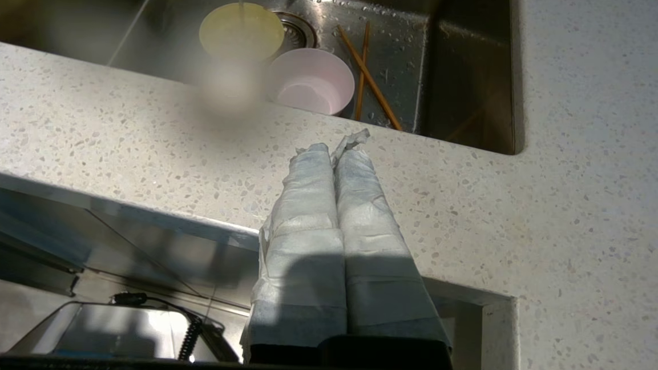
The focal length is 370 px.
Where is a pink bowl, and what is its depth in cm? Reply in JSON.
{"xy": [309, 79], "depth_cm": 54.1}
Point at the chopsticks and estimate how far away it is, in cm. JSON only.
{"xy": [370, 79], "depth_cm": 53.9}
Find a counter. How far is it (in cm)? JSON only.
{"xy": [99, 128], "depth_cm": 25.1}
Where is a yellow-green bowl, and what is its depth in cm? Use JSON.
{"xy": [241, 31], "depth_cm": 53.6}
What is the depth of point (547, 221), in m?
0.229
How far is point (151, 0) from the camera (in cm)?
59.9
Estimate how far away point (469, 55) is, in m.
0.408
